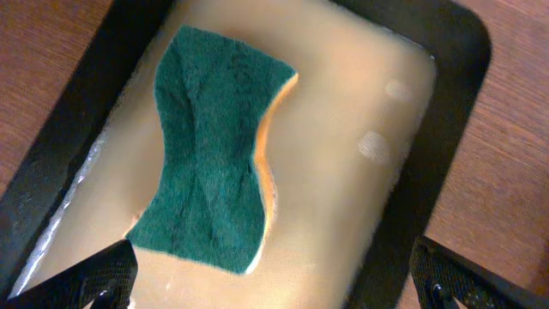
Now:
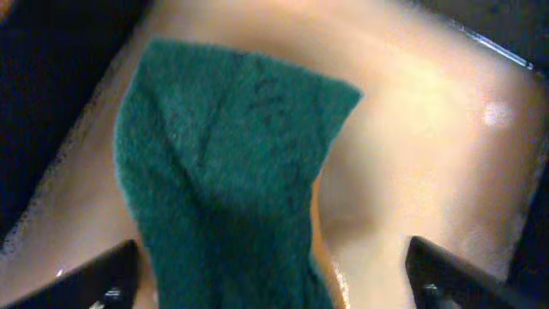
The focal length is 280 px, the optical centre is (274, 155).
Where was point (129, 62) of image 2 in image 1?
[158, 50]
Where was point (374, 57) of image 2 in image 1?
[314, 44]
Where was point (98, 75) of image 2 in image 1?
[140, 58]
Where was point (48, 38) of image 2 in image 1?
[118, 35]
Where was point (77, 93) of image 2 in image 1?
[129, 69]
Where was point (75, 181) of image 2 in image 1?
[128, 121]
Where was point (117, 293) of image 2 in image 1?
on the gripper
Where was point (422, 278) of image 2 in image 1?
on the gripper
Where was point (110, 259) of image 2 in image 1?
on the gripper
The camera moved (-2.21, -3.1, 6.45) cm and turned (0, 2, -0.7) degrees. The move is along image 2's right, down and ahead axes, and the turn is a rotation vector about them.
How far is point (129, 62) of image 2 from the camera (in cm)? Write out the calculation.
Same point in image 1: (158, 50)
Lens distortion: small
Corrected for the turn = (158, 50) rotated by (0, -2, 0.7) degrees = (148, 47)
Parallax in x = 148 − 129 = 19 px
Pixels from centre = 148 − 274 = -126 px
Depth = (focal length × move right − pixels from centre × move ahead) / parallax = (280 × (-2.21) − (-126) × 6.45) / 19 = (-618.8 − (-812.7)) / 19 = 193.9 / 19 = 10.2 cm
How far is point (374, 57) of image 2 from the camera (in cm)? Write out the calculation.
Same point in image 1: (314, 44)
Lens distortion: small
Corrected for the turn = (314, 44) rotated by (0, -2, 0.7) degrees = (305, 45)
Parallax in x = 305 − 374 = -69 px
Pixels from centre = 305 − 274 = 31 px
Depth = (focal length × move right − pixels from centre × move ahead) / parallax = (280 × (-2.21) − 31 × 6.45) / (-69) = (-618.8 − 199.95) / (-69) = -818.75 / (-69) = 11.9 cm
